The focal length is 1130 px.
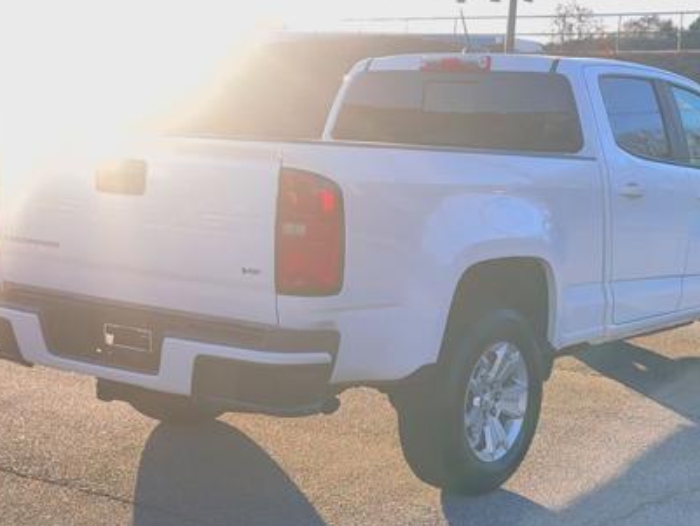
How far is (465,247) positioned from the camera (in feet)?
15.5

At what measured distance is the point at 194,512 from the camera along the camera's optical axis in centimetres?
473

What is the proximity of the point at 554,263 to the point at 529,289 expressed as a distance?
19 cm

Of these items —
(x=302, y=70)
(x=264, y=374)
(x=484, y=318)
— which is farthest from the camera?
(x=302, y=70)

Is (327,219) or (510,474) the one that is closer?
(327,219)

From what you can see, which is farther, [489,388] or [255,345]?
[489,388]

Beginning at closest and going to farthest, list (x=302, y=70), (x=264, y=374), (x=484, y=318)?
(x=264, y=374)
(x=484, y=318)
(x=302, y=70)

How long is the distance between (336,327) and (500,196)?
3.54ft

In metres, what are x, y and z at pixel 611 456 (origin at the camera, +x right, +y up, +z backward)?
(1.29, -0.95, -5.52)

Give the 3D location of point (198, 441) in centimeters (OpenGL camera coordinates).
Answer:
(-76, -89, -569)

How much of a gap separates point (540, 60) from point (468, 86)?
0.45 m

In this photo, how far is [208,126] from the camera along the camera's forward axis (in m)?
18.7

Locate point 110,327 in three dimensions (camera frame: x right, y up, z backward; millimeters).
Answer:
(-986, -266, -4711)

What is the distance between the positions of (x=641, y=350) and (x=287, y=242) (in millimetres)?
4380

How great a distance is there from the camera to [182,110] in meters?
17.3

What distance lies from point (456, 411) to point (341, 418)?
4.69 ft

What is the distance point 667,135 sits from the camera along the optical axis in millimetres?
6559

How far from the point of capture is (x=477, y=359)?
4.90 meters

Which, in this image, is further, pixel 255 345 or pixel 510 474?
pixel 510 474

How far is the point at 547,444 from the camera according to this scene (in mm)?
5721

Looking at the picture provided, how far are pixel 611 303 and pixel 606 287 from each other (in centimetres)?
10

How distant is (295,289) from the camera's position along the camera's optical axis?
14.0 feet

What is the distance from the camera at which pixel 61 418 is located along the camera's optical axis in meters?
5.96
